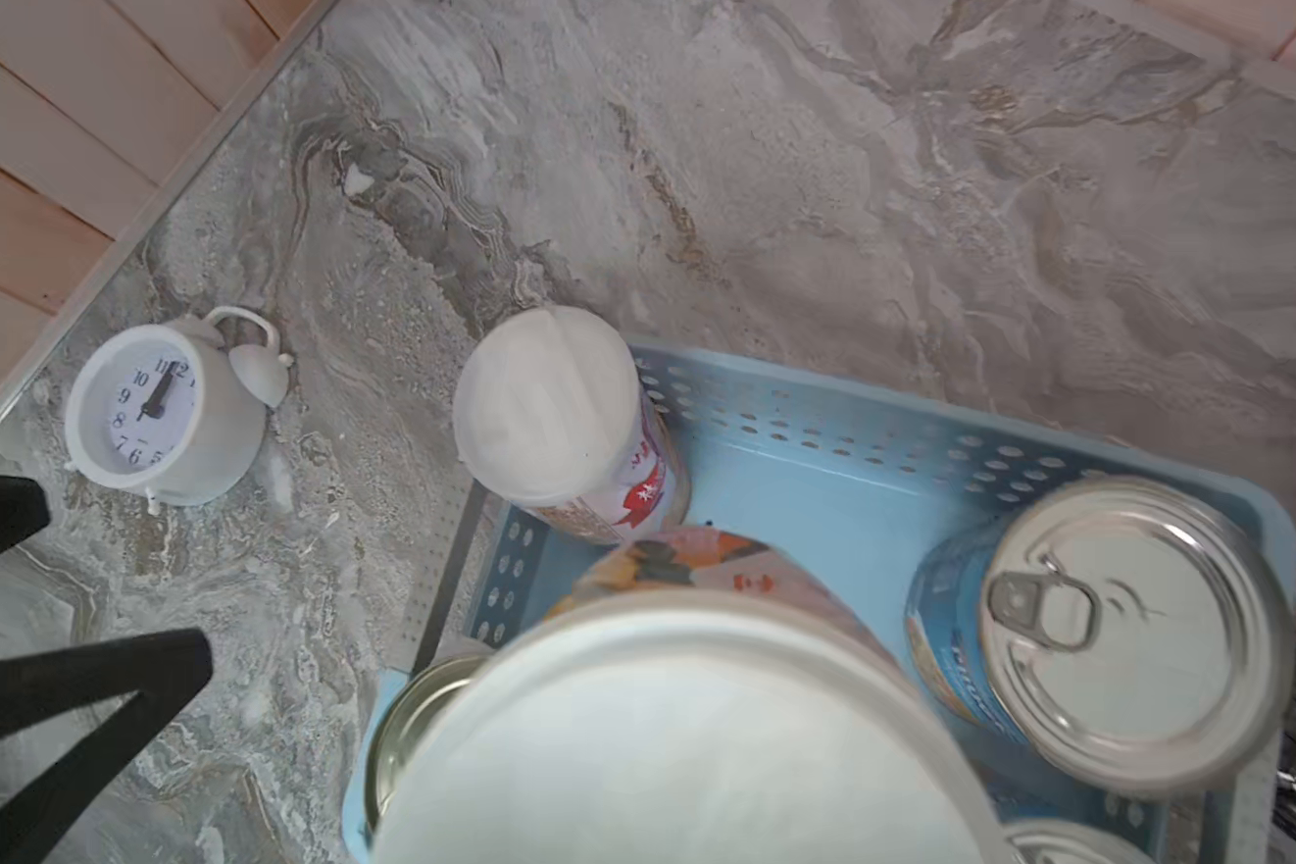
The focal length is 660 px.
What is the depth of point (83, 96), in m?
0.409
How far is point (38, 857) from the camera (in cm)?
13.1
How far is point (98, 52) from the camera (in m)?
0.403
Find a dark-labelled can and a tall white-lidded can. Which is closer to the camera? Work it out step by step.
Dark-labelled can: at (1097, 620), depth ≈ 19.8 cm
Tall white-lidded can: at (562, 436), depth ≈ 22.3 cm
Compare the depths: 19.8 < 22.3
Answer: dark-labelled can
